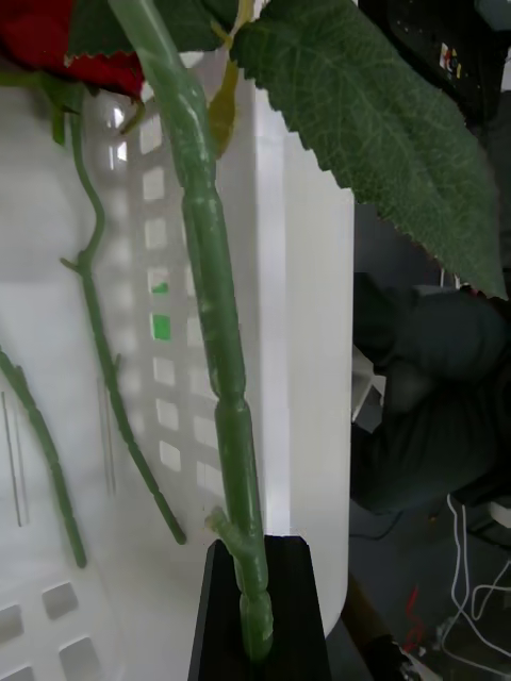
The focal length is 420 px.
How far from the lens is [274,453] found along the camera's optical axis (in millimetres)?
184

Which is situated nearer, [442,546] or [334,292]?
[334,292]

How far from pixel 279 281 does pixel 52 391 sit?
137 millimetres

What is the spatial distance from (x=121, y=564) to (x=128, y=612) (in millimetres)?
32

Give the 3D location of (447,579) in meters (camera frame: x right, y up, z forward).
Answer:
(0.985, -1.186, 2.065)

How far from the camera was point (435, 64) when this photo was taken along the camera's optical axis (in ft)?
4.475

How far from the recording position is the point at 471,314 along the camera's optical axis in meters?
0.839

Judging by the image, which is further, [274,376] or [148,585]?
[148,585]

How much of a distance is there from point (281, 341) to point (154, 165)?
0.120 metres

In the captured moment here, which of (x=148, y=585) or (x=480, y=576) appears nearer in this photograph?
(x=148, y=585)

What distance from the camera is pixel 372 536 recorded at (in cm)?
166.4

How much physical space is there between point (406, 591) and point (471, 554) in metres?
0.553

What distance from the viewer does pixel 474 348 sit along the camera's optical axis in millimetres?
832

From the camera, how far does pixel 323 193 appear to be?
0.340 metres

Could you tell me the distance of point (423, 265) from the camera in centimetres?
167.7

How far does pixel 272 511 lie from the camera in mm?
187

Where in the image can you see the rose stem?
[218, 351]

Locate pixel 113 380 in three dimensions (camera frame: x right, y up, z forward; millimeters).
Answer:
(-79, -22, 241)
